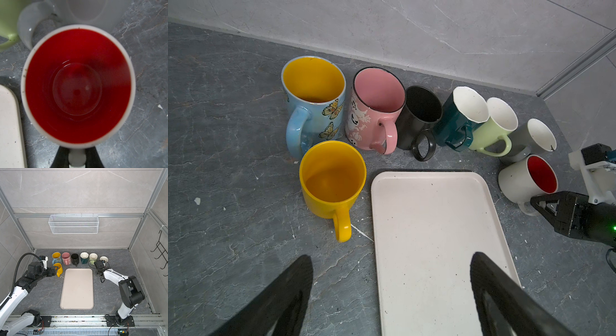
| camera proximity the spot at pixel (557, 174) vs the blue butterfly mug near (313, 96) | the blue butterfly mug near (313, 96) |
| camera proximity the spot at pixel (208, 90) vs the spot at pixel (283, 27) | the spot at pixel (208, 90) |
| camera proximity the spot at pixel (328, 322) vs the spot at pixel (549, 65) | the spot at pixel (328, 322) |
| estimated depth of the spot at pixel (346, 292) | 0.277 m |
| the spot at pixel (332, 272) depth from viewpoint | 0.281 m |
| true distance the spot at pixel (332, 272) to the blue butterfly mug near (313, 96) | 0.264 m |
